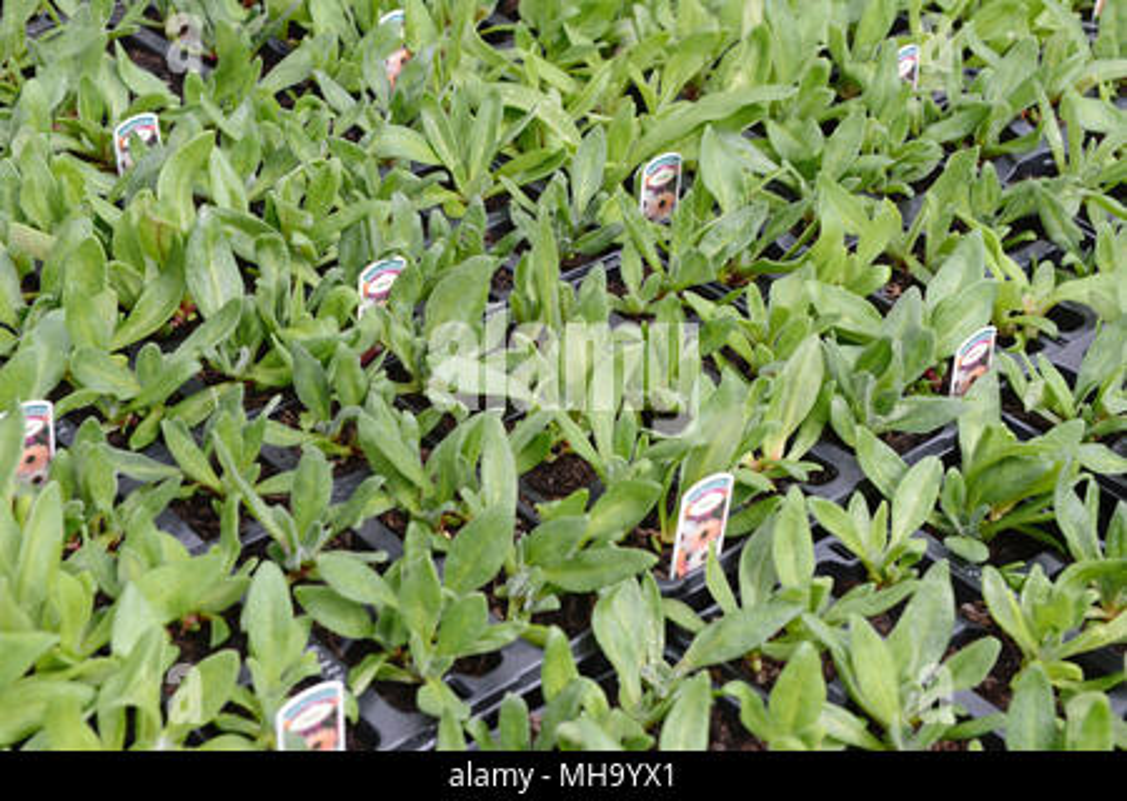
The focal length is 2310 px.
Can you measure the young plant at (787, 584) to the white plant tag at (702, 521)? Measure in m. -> Approx. 0.053 m.
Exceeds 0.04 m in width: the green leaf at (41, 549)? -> Nope.
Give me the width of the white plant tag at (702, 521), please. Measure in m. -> Approx. 0.022 m.
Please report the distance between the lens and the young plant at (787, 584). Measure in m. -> Approx. 1.096 m.
